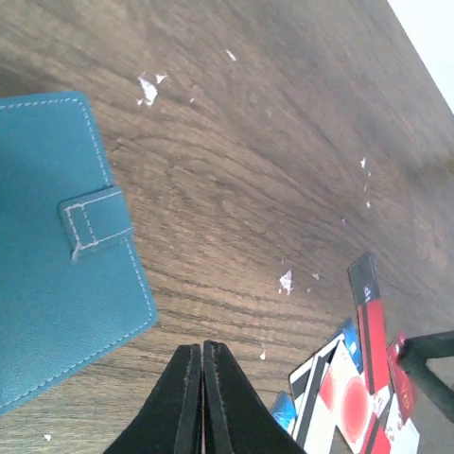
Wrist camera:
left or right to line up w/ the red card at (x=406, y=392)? right
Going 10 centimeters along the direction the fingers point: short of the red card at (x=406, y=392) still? yes
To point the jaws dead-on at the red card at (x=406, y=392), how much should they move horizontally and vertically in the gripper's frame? right by 22.5 centimeters, down by 25.9 centimeters
